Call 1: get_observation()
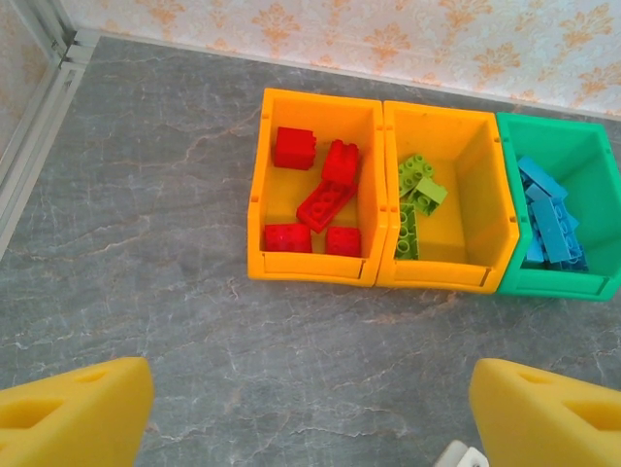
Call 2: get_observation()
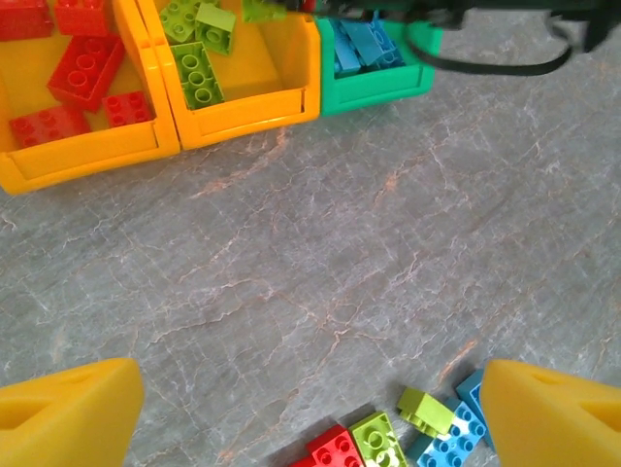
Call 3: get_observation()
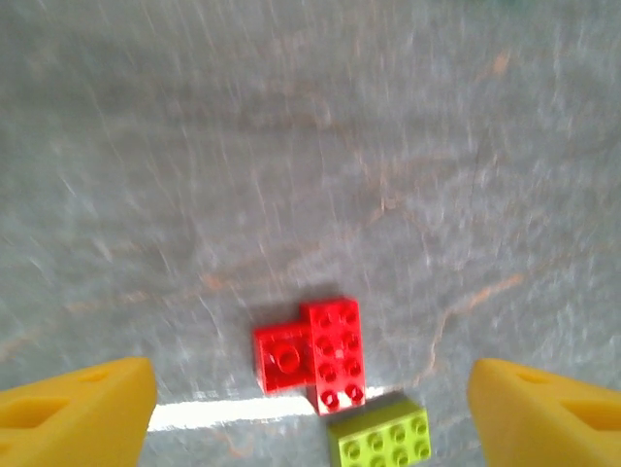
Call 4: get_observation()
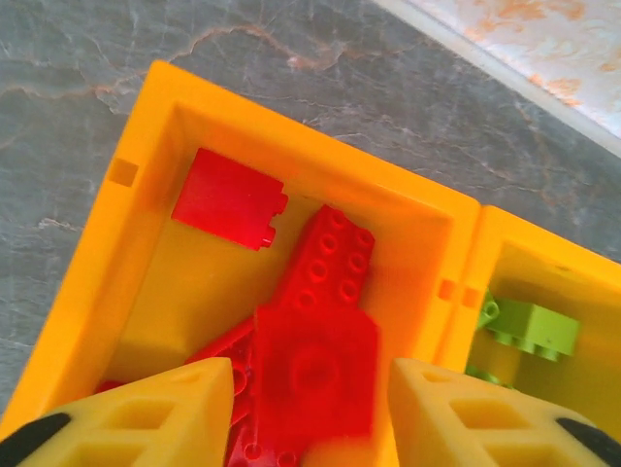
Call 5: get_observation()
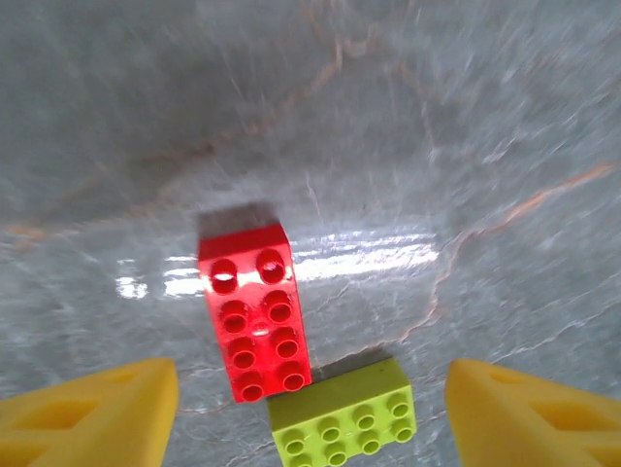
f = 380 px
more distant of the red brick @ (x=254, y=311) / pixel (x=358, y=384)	Pixel (x=358, y=384).
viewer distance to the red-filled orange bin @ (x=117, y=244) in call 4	10.9 centimetres.
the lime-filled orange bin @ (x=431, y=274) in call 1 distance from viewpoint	36.1 centimetres.
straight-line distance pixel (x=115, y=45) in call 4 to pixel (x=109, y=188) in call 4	11.3 centimetres.
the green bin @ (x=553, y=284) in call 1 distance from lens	37.0 centimetres.
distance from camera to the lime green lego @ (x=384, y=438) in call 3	23.7 centimetres.
